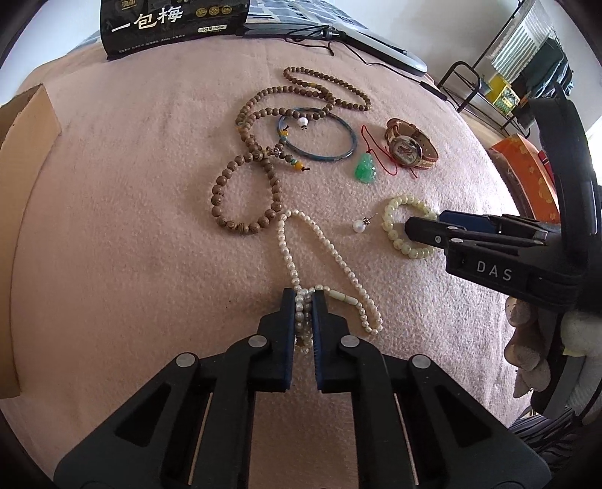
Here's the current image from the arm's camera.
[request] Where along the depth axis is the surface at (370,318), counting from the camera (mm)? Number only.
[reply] 131
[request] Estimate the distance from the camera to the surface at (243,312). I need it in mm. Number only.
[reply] 114
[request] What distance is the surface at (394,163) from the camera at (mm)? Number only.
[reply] 197
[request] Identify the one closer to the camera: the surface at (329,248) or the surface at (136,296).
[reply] surface at (136,296)
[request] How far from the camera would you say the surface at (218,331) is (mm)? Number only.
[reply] 107
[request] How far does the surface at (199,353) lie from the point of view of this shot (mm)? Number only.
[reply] 99
